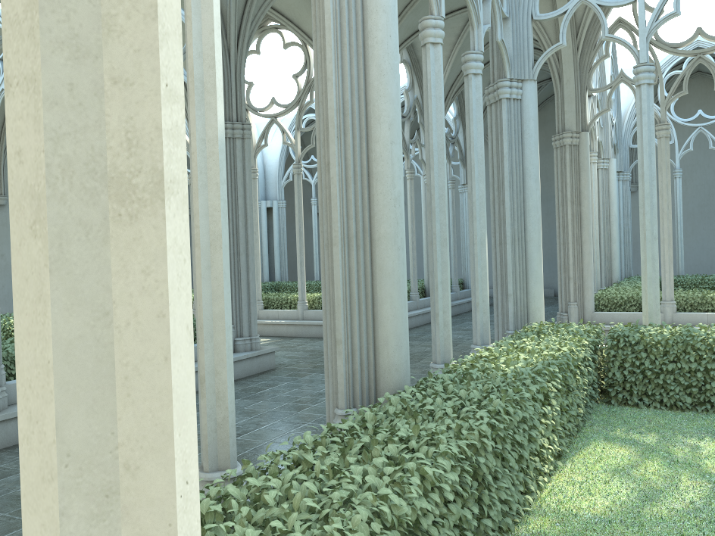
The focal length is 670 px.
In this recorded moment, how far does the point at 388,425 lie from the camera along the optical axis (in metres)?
3.94

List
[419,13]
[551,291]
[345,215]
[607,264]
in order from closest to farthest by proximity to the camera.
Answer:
[345,215] → [419,13] → [607,264] → [551,291]

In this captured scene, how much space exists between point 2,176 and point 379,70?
19.7 meters

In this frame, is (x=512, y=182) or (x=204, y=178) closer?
(x=204, y=178)

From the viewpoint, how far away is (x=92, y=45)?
651 mm

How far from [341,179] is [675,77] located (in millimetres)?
21322

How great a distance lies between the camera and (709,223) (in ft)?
76.0

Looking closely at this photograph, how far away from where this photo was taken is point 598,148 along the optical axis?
16.9 m

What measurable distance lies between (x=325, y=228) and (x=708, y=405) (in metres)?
4.79

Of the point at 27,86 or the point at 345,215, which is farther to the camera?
the point at 345,215

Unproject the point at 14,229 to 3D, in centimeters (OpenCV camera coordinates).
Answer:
(-33, -4, 65)

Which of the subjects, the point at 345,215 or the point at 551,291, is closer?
the point at 345,215

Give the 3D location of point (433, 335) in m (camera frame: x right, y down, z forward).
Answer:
(0.73, 0.65, 6.40)

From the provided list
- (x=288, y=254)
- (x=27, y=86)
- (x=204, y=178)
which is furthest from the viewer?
(x=288, y=254)

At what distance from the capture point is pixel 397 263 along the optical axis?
4699 mm

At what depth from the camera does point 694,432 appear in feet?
20.8

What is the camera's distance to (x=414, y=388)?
4647mm

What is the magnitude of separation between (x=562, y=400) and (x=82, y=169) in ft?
18.4

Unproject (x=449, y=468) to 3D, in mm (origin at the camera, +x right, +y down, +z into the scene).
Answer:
(430, 936, 3143)

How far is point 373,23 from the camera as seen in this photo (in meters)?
4.65

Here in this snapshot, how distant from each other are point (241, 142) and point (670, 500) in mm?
8288

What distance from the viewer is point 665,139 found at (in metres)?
12.2

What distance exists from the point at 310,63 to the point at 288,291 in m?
10.9
